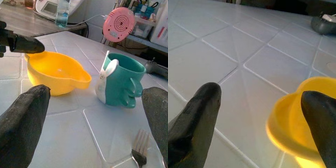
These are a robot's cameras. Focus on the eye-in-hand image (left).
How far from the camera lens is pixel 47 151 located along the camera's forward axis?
184 millimetres

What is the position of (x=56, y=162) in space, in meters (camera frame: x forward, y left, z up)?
(0.176, 0.034, -0.098)

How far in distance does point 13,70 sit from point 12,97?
93 mm

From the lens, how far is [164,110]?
0.075 meters

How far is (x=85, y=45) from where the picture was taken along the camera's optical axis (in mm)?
638

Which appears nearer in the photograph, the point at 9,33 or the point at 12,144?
the point at 12,144

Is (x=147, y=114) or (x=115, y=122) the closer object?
(x=147, y=114)

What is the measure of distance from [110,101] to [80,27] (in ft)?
2.563

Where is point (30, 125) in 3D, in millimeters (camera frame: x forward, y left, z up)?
(68, 26, -20)

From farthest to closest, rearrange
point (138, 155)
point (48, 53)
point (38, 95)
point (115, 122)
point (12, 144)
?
point (48, 53) → point (115, 122) → point (138, 155) → point (38, 95) → point (12, 144)

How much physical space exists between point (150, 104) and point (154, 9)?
35.99 inches

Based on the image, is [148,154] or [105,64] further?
[105,64]

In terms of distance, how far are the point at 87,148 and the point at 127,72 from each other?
5.36 inches

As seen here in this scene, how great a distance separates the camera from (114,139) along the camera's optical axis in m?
0.233

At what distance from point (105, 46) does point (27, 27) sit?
0.385m

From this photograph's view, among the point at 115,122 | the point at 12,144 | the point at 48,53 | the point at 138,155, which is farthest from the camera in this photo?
the point at 48,53

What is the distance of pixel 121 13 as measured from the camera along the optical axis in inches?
24.59

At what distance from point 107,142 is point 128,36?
0.596 meters

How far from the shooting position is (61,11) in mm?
760

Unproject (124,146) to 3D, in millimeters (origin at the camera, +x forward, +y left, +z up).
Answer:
(226, -64, -98)

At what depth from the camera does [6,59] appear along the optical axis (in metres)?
0.346

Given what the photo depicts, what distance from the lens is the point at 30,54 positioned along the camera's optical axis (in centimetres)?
27.1

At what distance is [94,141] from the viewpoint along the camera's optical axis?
8.59 inches
